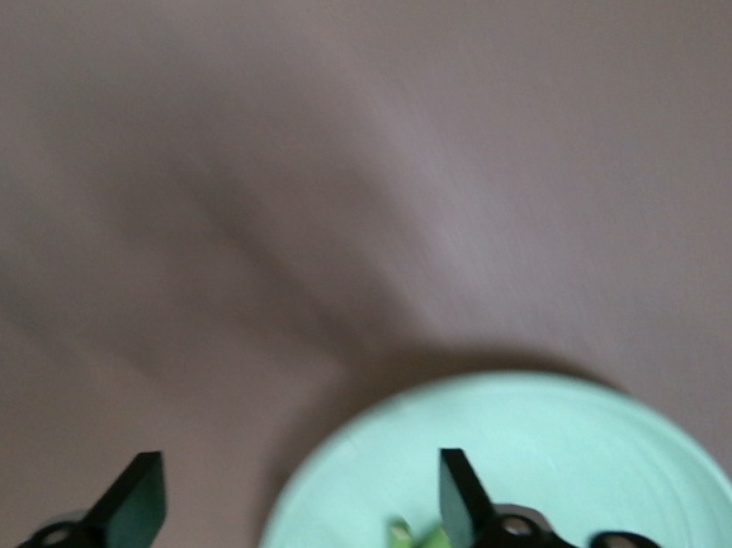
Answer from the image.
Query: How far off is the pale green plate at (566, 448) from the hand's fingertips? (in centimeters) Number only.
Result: 11.4
